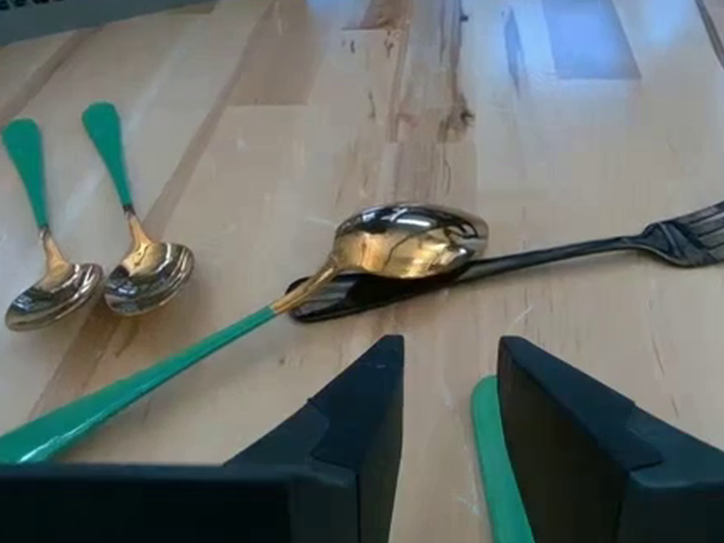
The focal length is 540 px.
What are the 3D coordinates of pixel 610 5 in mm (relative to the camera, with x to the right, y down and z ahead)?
(158, -169, 334)

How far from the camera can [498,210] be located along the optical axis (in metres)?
0.225

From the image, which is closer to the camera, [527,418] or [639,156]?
[527,418]

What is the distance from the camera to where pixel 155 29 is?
1.185 feet

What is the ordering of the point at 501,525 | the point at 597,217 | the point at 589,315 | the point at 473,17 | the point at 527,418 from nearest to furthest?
the point at 527,418 → the point at 501,525 → the point at 589,315 → the point at 597,217 → the point at 473,17

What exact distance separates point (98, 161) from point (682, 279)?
265 millimetres

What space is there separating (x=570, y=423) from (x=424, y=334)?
0.121 metres

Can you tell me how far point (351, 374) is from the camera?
8.6 cm

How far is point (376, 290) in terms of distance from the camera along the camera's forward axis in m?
0.198

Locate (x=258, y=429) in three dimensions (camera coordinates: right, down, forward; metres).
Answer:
(-0.032, 0.050, 0.171)

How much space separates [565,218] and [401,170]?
7.6cm

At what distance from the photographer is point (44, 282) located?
0.214 metres

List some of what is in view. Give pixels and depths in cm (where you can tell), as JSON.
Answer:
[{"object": "green handle", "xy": [493, 470]}, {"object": "dark fork", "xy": [686, 235], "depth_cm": 20.2}, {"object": "gold bowl", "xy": [409, 242], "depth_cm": 19.7}]

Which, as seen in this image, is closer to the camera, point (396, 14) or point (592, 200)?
point (592, 200)

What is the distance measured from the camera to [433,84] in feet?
0.957

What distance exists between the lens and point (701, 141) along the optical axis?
24.3 centimetres

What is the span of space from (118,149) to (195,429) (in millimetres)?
165

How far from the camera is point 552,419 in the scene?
0.069 m
